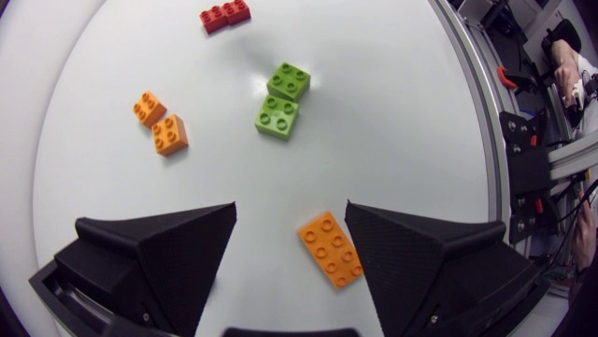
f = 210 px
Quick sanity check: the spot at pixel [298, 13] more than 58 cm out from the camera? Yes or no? No
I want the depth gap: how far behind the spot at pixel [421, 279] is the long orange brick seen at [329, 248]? 10.6 cm
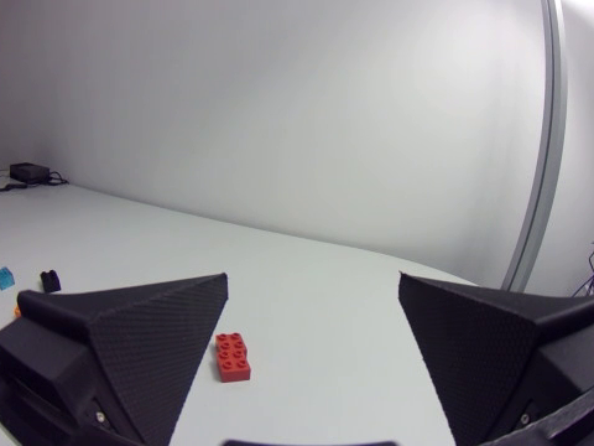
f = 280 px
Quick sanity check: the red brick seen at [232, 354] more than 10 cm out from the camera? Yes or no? Yes
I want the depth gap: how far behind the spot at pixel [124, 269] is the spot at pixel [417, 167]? 30.0 cm
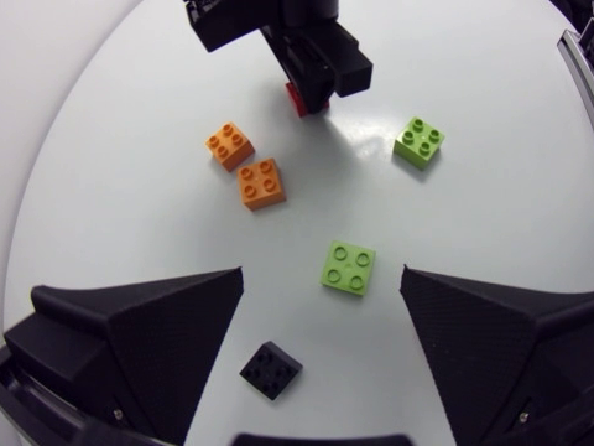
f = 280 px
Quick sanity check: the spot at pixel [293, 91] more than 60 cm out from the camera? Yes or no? No
